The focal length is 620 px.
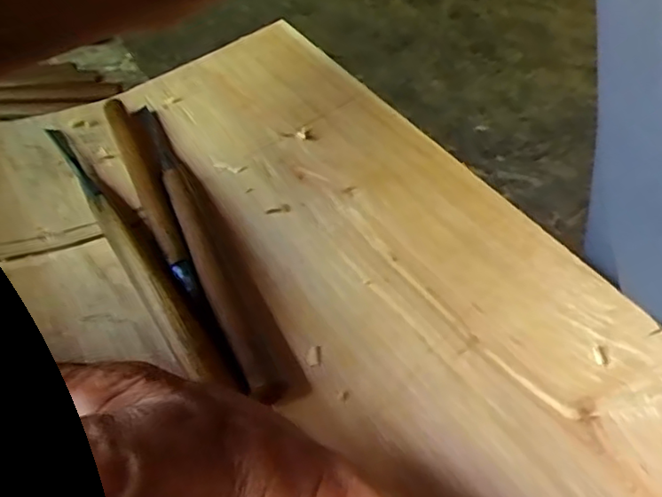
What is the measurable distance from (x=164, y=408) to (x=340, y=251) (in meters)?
0.18

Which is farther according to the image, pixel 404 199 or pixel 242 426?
pixel 404 199

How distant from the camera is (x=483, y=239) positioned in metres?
0.33

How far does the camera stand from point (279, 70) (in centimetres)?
45.8

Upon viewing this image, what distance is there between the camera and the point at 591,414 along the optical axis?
26.5cm

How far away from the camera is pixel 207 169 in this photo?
0.40m

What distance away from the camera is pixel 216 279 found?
1.049 feet

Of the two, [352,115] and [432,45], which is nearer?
[352,115]

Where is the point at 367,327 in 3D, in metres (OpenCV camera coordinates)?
(0.018, 0.039, 0.306)

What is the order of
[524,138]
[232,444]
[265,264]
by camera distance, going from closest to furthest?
[232,444], [265,264], [524,138]

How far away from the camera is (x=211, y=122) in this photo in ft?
1.39

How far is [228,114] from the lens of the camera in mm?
430

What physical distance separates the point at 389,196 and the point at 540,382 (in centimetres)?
13.8

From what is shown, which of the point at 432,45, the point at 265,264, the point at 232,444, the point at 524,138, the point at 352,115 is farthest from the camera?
the point at 432,45

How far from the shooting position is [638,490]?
244 mm

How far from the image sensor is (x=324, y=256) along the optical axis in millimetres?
339

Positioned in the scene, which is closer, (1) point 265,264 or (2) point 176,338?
(2) point 176,338

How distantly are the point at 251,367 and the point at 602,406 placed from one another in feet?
0.50

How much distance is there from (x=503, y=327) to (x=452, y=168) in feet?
0.38

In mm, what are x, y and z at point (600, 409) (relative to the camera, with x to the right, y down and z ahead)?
(116, 69, 266)

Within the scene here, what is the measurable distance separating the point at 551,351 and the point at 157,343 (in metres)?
0.18

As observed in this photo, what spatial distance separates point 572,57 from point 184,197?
5.592 ft

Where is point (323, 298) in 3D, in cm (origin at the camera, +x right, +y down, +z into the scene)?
(-0.4, 2.6, 31.9)
